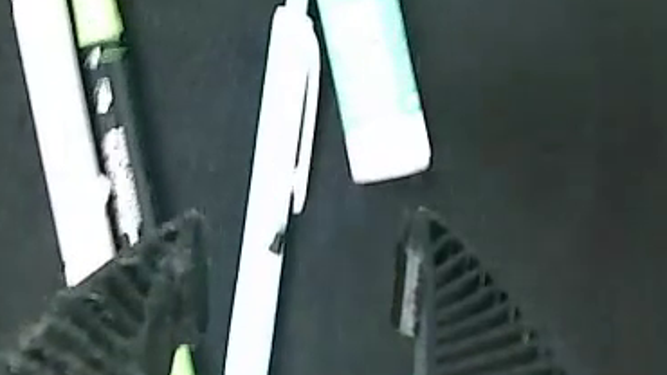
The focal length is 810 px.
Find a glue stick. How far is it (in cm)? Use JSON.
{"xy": [357, 36], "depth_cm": 20.9}
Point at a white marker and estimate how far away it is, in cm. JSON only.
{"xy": [56, 118], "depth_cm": 20.8}
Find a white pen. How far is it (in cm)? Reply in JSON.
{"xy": [273, 199], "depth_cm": 21.7}
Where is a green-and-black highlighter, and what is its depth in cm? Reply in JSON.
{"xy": [119, 159], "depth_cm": 21.0}
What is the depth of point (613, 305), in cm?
22.9
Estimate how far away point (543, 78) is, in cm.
22.5
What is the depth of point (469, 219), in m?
0.225
